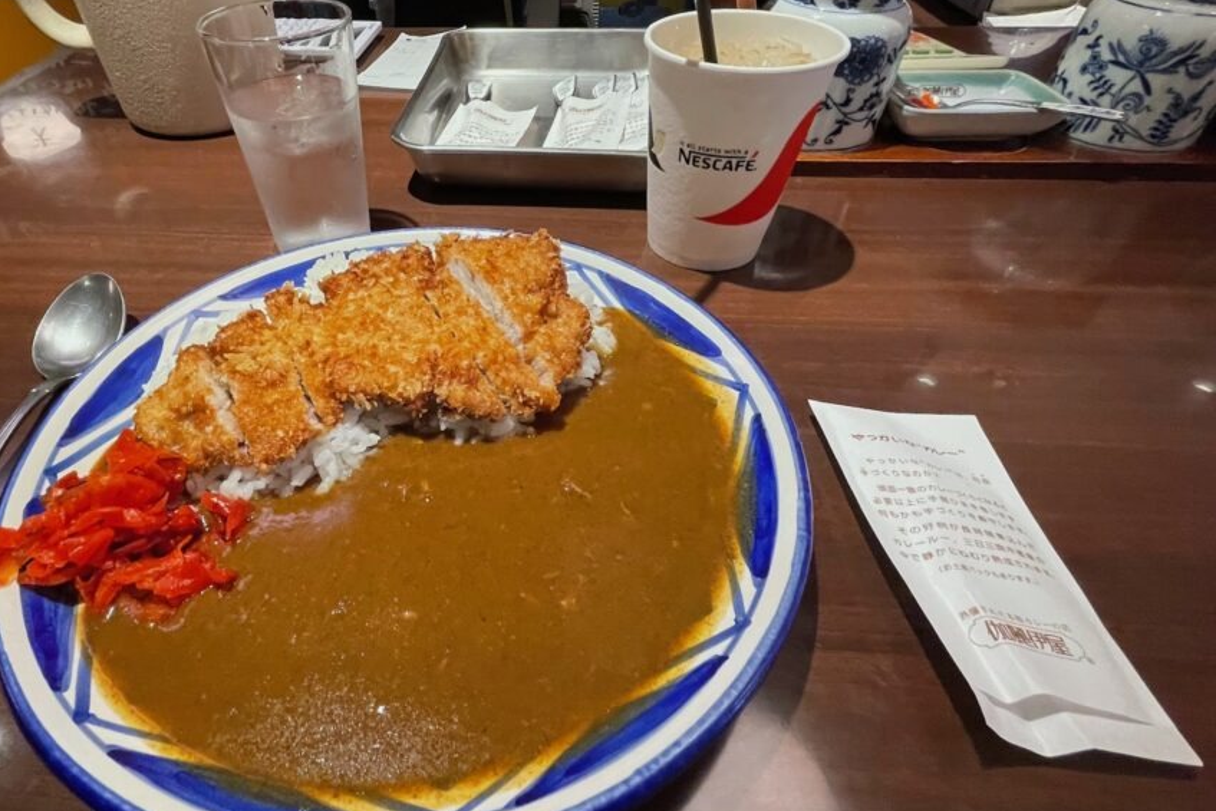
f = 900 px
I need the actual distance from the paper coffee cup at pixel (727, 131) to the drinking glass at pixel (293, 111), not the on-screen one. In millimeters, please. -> 186
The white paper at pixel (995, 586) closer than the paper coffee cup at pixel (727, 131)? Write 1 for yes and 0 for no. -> 1
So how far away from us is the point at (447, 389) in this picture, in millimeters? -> 319
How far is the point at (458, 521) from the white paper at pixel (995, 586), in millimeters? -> 162
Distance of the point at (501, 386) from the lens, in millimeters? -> 321
